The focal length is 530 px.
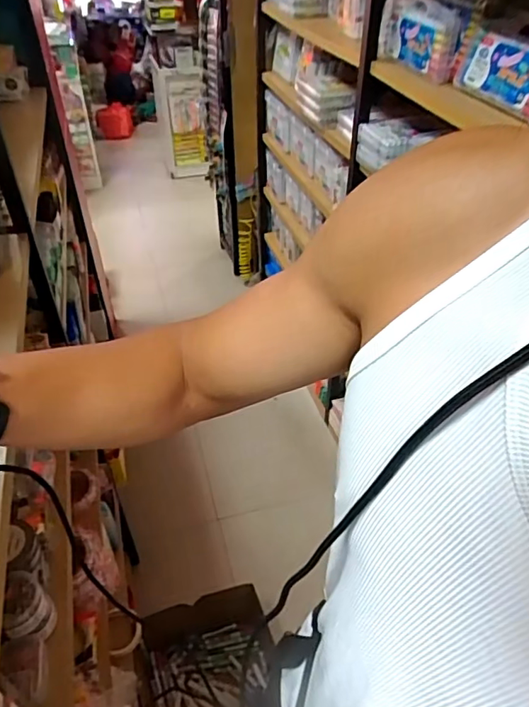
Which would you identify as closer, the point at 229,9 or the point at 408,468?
the point at 408,468

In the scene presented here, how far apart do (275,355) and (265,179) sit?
1.868 meters

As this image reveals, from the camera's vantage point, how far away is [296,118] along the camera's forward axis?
1735 millimetres

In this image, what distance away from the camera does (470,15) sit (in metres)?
0.980

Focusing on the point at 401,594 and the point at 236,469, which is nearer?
the point at 401,594

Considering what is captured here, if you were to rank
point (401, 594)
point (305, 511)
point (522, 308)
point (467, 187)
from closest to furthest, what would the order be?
point (522, 308)
point (467, 187)
point (401, 594)
point (305, 511)

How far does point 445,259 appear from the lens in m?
0.262

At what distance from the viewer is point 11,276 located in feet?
2.574

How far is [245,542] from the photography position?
5.677 feet

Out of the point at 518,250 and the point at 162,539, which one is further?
the point at 162,539

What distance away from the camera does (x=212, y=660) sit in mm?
1344

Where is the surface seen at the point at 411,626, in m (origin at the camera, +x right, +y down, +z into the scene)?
(0.084, 0.156, 0.305)

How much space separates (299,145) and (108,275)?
1.204 metres

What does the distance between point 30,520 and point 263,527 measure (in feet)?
3.711

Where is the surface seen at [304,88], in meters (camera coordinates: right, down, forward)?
(0.118, -0.782, 1.575)

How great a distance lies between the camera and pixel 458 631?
28.5 centimetres

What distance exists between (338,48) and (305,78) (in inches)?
4.84

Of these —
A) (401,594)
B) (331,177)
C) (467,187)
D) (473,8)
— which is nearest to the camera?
(467,187)

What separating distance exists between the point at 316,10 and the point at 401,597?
1.793m

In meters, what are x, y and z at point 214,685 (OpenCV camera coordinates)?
(-0.121, 0.807, 1.297)

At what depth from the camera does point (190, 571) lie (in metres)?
1.673

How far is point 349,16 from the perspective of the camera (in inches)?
54.77

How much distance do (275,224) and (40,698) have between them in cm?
193.3
